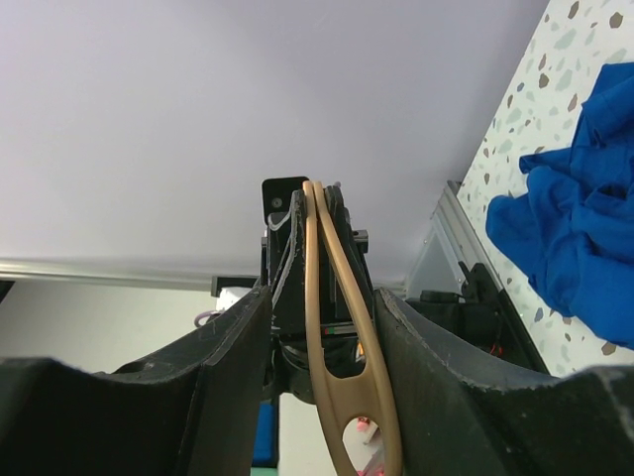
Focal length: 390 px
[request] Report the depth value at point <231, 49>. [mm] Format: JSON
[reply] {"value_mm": 554}
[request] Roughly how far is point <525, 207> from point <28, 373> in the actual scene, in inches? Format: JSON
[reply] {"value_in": 20.8}
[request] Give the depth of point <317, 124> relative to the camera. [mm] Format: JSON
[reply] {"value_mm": 648}
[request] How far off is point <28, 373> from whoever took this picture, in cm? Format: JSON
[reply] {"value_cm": 3.3}
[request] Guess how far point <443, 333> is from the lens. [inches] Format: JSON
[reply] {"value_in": 3.8}
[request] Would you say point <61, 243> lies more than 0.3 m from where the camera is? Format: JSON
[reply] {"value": true}
